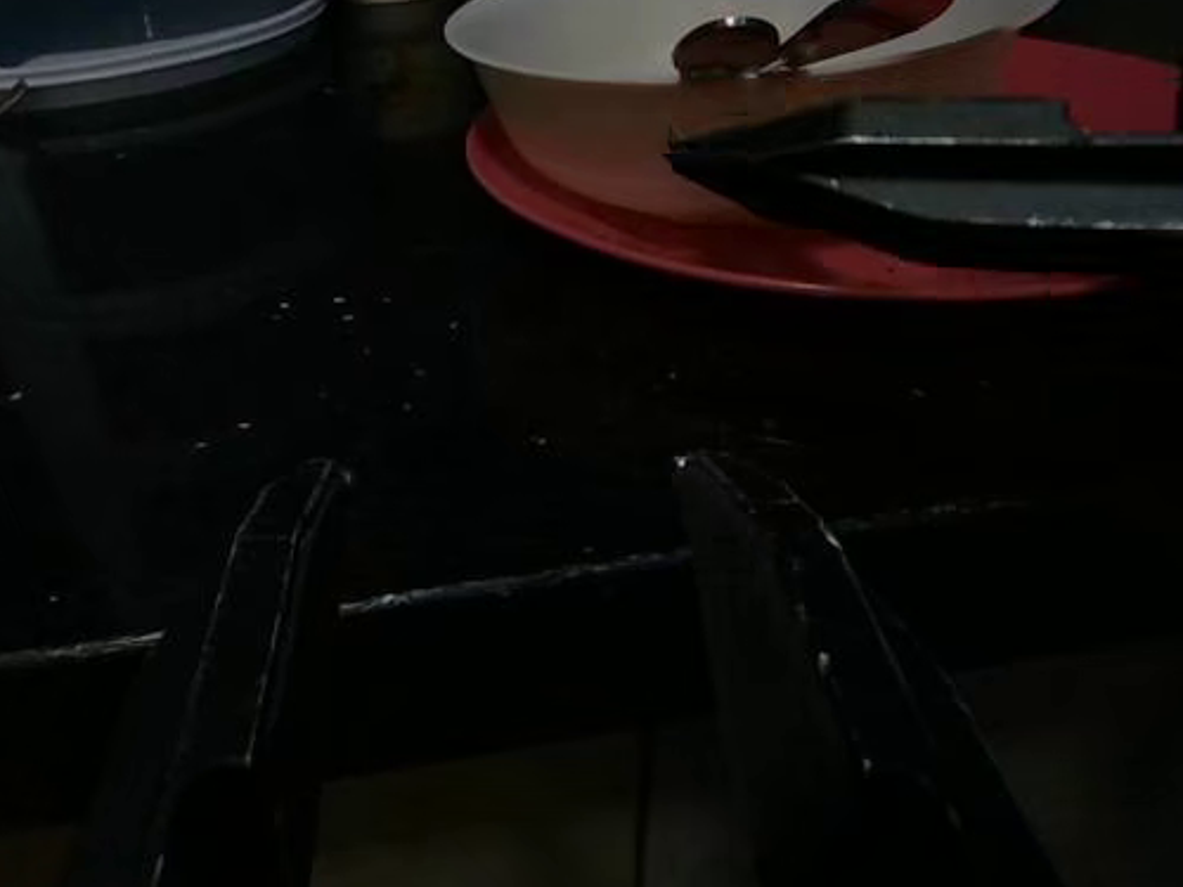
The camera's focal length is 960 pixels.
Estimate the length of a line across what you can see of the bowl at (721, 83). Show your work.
Actual size: about 12.1 cm
Endpoints: (490, 99), (1005, 64)
Size in pixels = sqrt((1005 - 490)^2 + (99 - 64)^2) = 516 px
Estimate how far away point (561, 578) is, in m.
0.163
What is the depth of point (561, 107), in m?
0.230
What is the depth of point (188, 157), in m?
0.371
